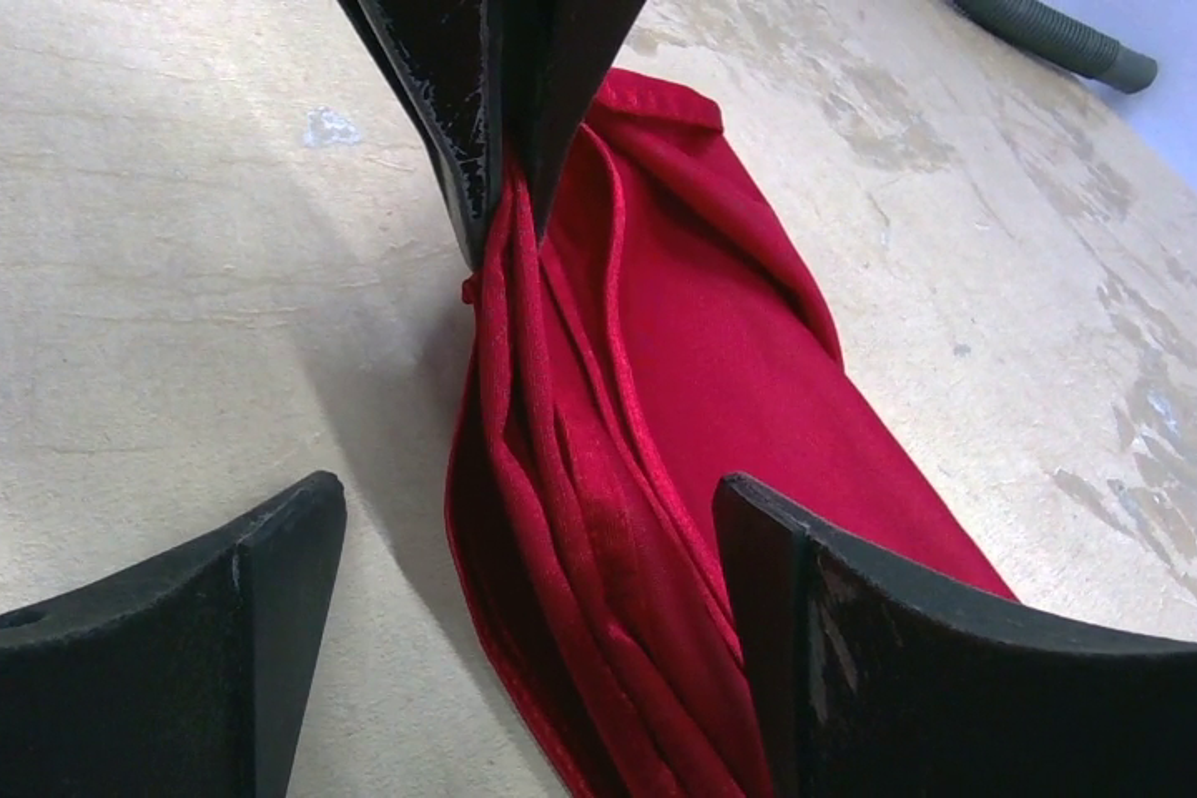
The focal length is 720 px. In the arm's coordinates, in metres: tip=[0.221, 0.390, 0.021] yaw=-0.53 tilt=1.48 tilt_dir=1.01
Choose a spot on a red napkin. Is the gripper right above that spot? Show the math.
Red napkin: at (654, 383)
Going straight down, the gripper lands at: (525, 484)
Error right in the image ≈ 0.037 m
Error up in the image ≈ 0.038 m
Image right, in the arm's axes = (cos(yaw), sin(yaw)) = (cos(-0.53), sin(-0.53)) = (0.863, -0.506)
Image up, in the arm's axes = (-sin(yaw), cos(yaw)) = (0.506, 0.863)
Move = error right × image right + error up × image up = 0.037 × (0.863, -0.506) + 0.038 × (0.506, 0.863) = (0.051, 0.014) m
Goal = tip + move = (0.221, 0.390) + (0.051, 0.014) = (0.272, 0.404) m
Length of the move = √(0.051² + 0.014²) = 0.053 m
Lined up (within 0.02 m)? 0.053 ≥ 0.02, so no
